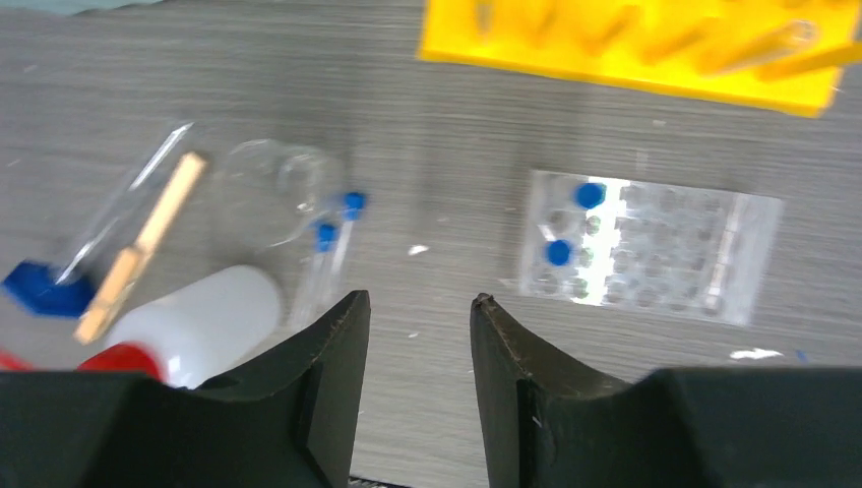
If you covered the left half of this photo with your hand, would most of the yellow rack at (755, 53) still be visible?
Yes.
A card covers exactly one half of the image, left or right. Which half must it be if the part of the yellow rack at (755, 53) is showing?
Left.
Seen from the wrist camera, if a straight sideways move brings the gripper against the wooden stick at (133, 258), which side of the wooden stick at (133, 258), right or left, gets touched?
Right.
